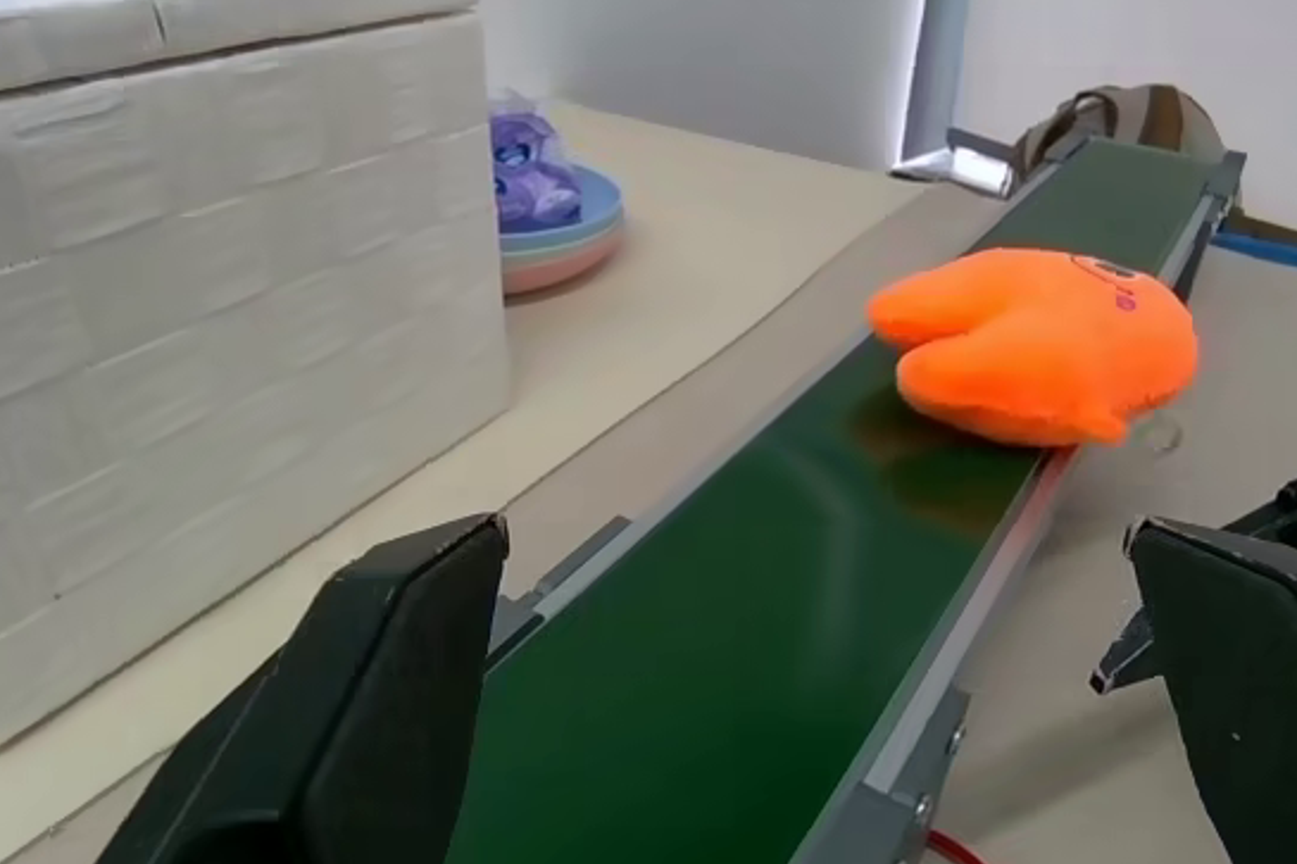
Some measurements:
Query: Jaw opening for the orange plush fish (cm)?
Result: Around 9.7 cm
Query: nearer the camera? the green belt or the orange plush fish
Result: The green belt
